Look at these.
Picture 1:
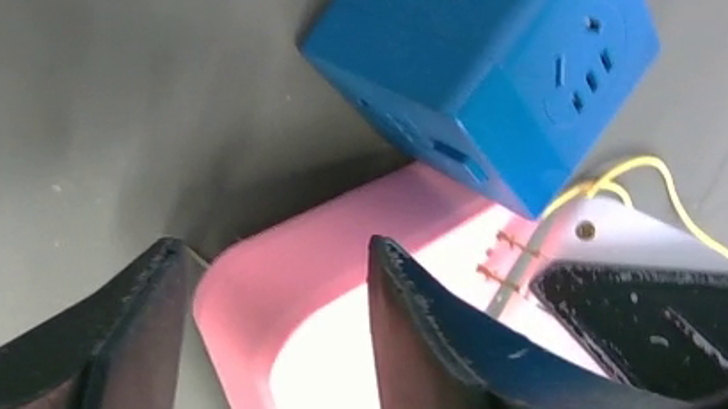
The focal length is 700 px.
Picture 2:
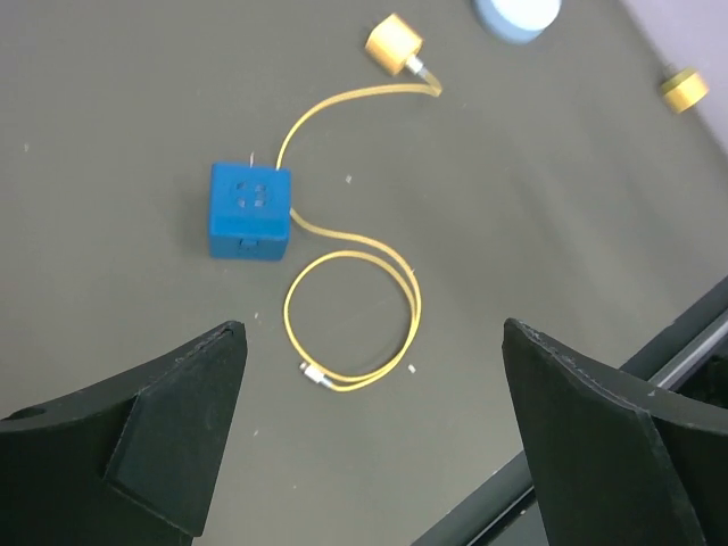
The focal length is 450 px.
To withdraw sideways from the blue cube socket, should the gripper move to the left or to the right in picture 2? right
